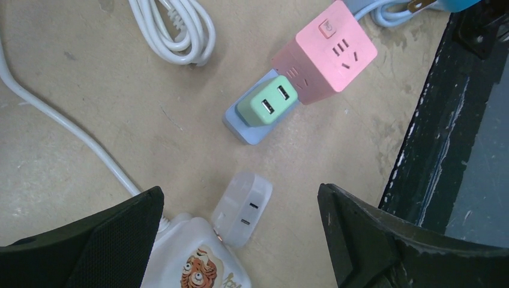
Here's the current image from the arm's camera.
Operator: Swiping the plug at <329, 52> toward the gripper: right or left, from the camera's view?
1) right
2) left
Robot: 2)
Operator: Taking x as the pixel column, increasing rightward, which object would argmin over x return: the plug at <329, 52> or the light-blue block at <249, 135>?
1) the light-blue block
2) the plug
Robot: 1)
